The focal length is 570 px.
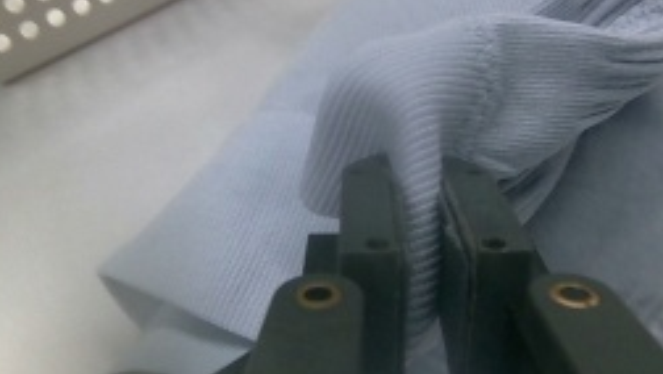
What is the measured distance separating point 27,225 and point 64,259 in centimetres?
3.0

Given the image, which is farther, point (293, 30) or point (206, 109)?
point (293, 30)

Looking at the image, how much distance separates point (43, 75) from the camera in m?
0.319

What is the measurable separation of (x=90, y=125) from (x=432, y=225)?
233mm

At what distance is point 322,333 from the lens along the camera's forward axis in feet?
0.208

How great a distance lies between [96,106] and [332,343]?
265 millimetres

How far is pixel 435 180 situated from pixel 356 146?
0.028 meters

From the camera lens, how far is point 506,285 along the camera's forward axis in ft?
0.247

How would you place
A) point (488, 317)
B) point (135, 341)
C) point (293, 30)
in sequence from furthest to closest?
1. point (293, 30)
2. point (135, 341)
3. point (488, 317)

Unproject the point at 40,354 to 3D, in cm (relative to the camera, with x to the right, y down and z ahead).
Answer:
(-9.8, 5.6, 19.9)

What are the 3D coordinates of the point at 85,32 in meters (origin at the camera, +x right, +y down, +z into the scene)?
(-0.139, -0.087, 0.326)

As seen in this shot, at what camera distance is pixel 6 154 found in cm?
27.6

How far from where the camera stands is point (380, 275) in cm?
7.7

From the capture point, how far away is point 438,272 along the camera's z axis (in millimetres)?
91

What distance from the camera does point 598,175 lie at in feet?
0.534

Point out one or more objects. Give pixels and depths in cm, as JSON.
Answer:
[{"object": "ribbed garment", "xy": [553, 38], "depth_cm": 11.3}]

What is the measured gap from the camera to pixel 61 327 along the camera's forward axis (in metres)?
0.205

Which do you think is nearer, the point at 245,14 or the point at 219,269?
the point at 219,269
